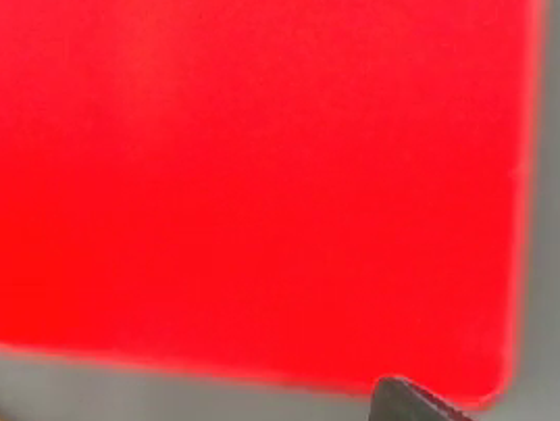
Distance of pixel (x=86, y=407) from camera < 33 inches? Answer yes or no. Yes
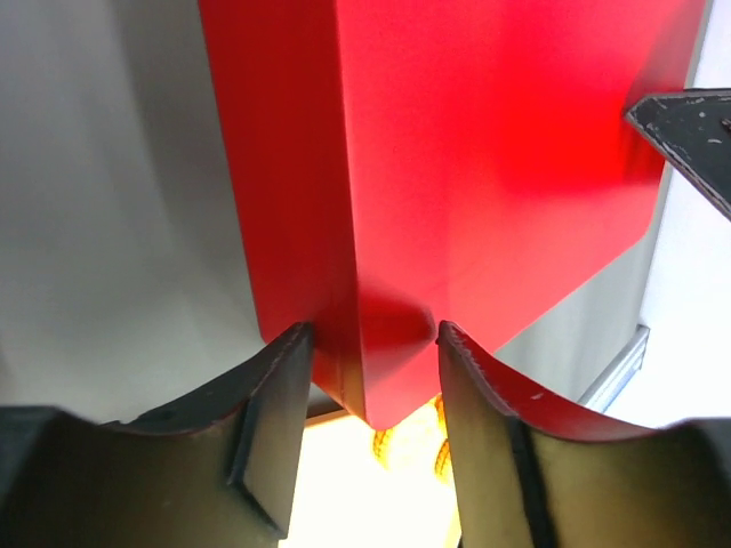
Distance of pixel (x=85, y=43) from camera < 6.7 inches? Answer yes or no. Yes
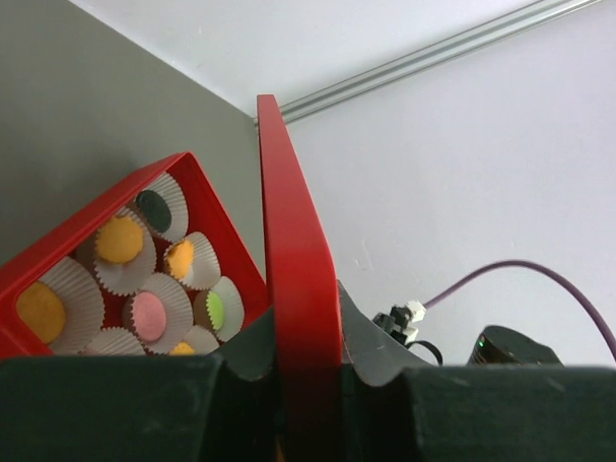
Distance of pixel (x=447, y=144) from camera < 50 inches? Answer yes or no. Yes
